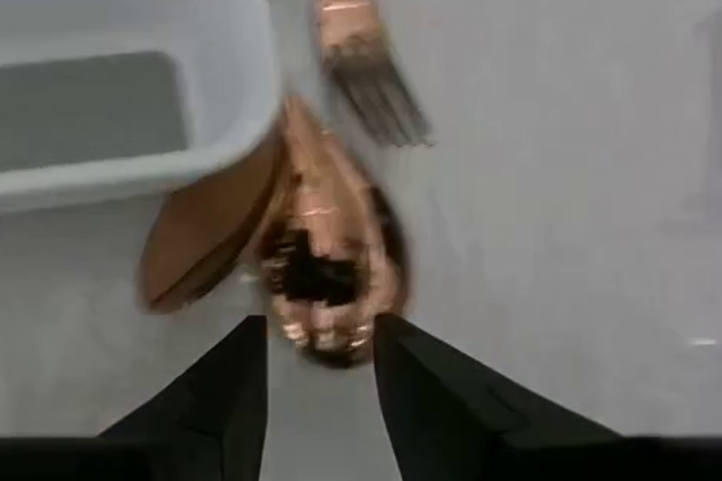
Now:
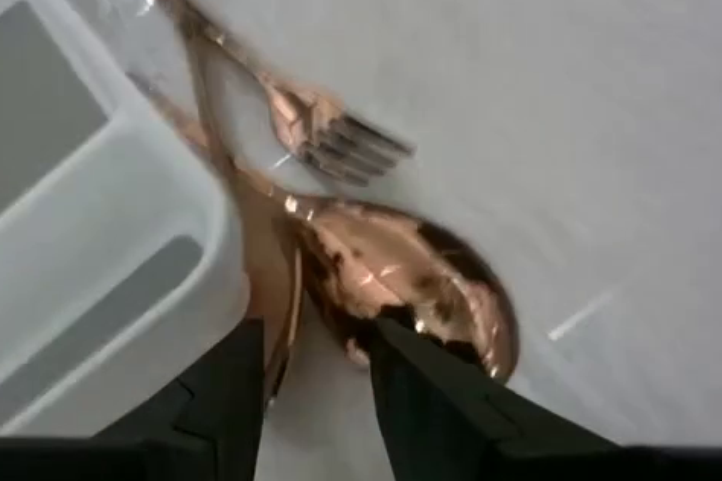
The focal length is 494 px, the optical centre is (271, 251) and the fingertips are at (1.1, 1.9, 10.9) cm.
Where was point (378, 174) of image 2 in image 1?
[384, 138]
